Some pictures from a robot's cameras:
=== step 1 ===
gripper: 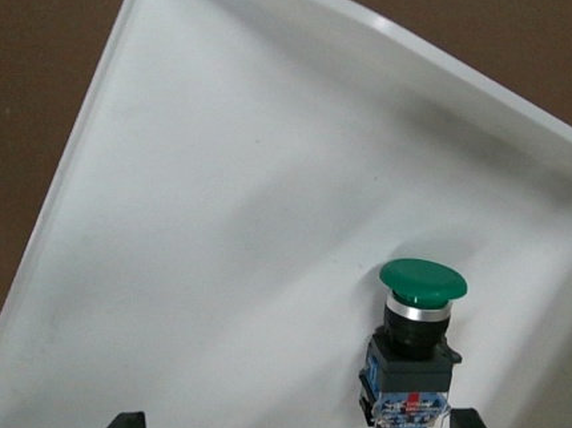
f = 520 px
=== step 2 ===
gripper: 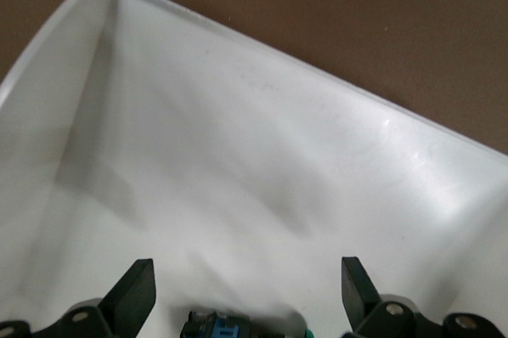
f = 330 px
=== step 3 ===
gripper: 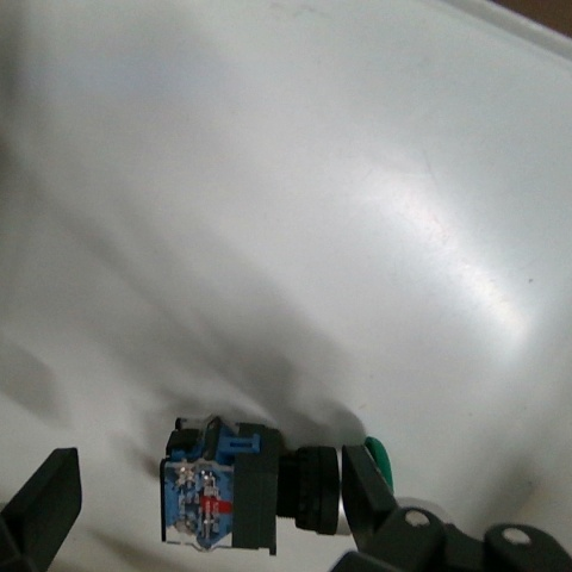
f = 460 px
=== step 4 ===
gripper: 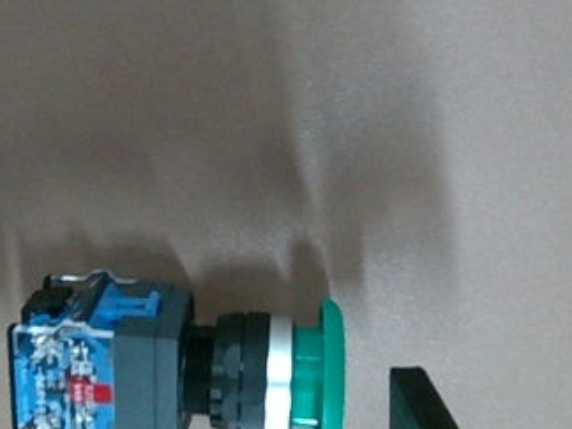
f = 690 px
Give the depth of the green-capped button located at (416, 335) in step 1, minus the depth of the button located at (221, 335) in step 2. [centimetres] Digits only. 3.7
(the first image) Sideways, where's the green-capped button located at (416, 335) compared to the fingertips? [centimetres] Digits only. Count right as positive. 4.8
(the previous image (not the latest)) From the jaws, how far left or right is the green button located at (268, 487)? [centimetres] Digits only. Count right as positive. 2.0
